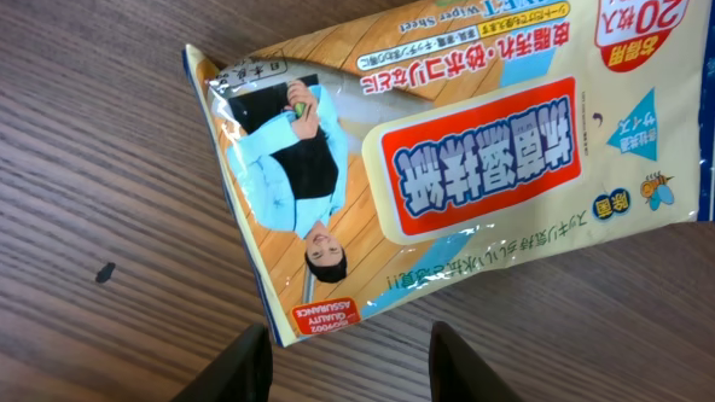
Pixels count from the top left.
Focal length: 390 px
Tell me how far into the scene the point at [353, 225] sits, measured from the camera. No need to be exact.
6 in
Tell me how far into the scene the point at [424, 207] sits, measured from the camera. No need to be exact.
6 in
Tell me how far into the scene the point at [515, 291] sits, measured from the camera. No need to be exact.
9 in
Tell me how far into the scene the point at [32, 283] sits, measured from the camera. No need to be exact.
7 in
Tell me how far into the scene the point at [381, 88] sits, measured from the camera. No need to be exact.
5 in
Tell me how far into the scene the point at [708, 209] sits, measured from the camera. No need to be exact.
8 in
